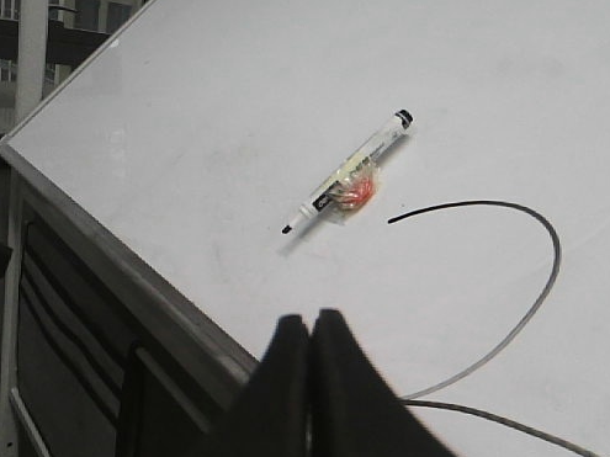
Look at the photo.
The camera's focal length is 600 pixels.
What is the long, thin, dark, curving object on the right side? It looks like a cable or wire.
between the marker near 346,174 and the spot at 489,394 which is further from camera marker near 346,174
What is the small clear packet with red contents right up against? It is right up against the white marker on the tabletop.
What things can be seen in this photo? A white tabletop, a marker, a small clear packet with something red in it, a thin dark cable and the dark gripper tips.
How far does the spot at 288,164 sit from the marker near 346,174, in centimeters? Digits only. 9.5
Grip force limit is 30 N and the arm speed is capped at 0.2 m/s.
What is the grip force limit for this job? The grip force limit is 30 N.
